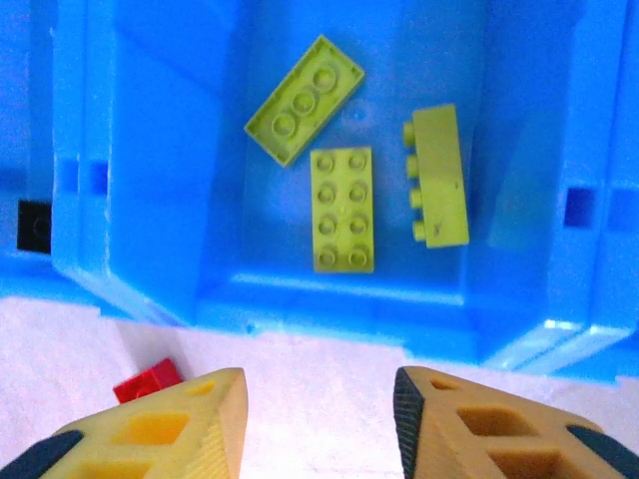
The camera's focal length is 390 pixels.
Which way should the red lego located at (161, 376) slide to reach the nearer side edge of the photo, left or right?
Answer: Left
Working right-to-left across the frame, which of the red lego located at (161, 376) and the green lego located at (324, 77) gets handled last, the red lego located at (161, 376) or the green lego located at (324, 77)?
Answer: The red lego
